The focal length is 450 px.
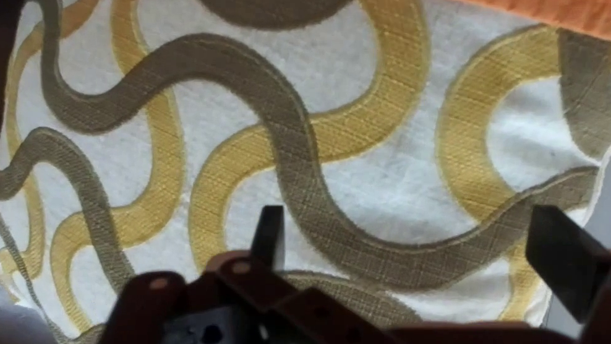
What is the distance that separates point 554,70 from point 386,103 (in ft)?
0.222

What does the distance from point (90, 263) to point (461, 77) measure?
0.227 meters

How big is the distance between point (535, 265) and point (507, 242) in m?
0.049

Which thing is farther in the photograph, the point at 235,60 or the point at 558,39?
the point at 235,60

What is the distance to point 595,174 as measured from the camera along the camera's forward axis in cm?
20.2

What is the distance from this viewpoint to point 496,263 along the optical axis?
202 millimetres

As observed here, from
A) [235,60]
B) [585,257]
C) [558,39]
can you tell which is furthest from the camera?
[235,60]

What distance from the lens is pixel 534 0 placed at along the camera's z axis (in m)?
0.166

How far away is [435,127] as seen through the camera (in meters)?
0.191

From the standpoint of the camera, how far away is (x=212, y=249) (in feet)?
0.743

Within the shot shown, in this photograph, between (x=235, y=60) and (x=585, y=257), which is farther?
(x=235, y=60)

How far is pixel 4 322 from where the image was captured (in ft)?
1.591

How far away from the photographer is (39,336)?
1.632 ft

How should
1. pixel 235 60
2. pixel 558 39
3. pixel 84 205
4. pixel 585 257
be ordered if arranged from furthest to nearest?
pixel 84 205 → pixel 235 60 → pixel 558 39 → pixel 585 257

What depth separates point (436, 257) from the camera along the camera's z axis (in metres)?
0.202

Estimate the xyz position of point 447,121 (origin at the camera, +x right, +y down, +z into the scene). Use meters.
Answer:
(0.060, -0.021, 0.190)

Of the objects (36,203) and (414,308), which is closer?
(414,308)

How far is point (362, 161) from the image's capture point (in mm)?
199

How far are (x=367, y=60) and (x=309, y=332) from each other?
134mm

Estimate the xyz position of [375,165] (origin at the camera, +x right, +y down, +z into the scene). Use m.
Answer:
(0.031, -0.003, 0.198)

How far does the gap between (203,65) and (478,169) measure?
13.5cm

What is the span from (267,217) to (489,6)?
0.381 ft

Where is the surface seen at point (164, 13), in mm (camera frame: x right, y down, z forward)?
(-70, -79, 228)
